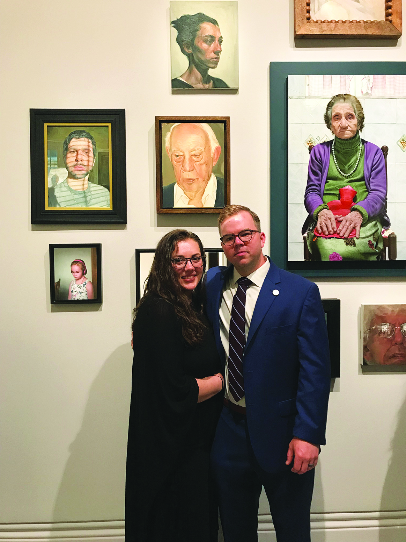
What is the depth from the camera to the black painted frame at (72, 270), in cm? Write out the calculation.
Opposite edges: (75, 243), (75, 304)
Physical size across the view ≈ 29.2 cm
Size in the image = 304 − 243 = 61 px
Focal length ≈ 390 px
Distance from the camera = focal length × physical size ÷ size in the image = 390 × 29.2 ÷ 61 = 186.7 cm
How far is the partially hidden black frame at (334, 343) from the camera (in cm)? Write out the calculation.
Opposite edges: (331, 299), (331, 377)
Physical size across the view ≈ 38.4 cm
Size in the image = 377 − 299 = 78 px
Distance from the camera = focal length × physical size ÷ size in the image = 390 × 38.4 ÷ 78 = 192.0 cm
